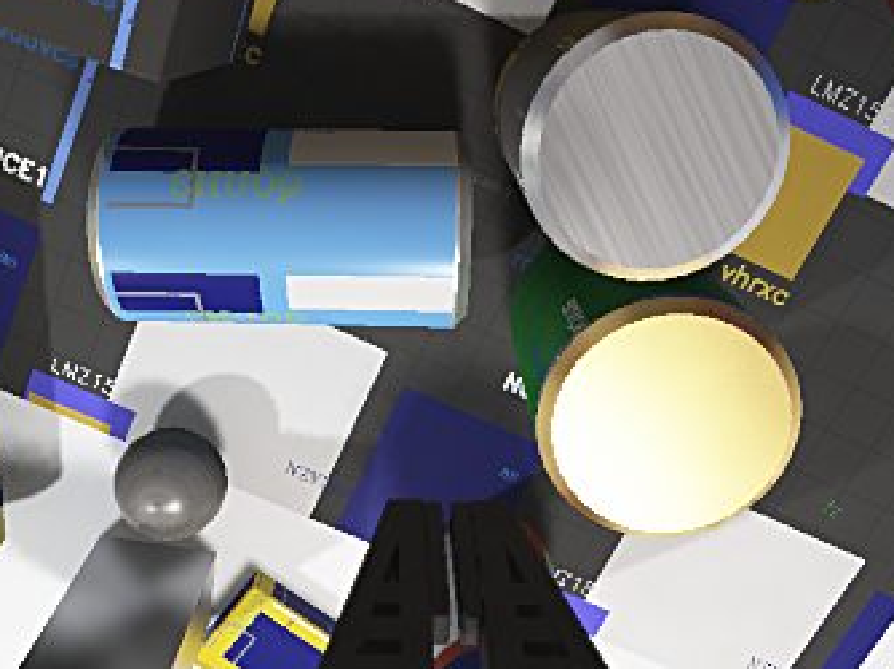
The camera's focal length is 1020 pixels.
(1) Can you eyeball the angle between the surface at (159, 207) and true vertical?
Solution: About 68 degrees
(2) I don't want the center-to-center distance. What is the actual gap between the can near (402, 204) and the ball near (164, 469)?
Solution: About 5.0 cm
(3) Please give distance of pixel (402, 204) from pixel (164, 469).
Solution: About 13.8 cm
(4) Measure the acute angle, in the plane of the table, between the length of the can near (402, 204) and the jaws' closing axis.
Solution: About 1 degree
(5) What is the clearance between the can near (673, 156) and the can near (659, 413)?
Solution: About 0.8 cm
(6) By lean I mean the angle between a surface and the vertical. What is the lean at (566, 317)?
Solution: About 0 degrees
